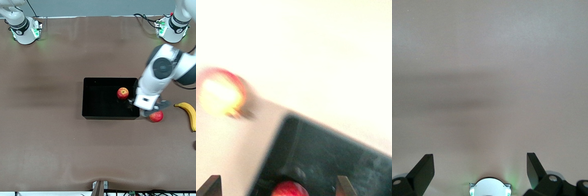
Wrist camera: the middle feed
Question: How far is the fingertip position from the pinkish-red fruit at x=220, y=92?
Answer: It's 188 millimetres.

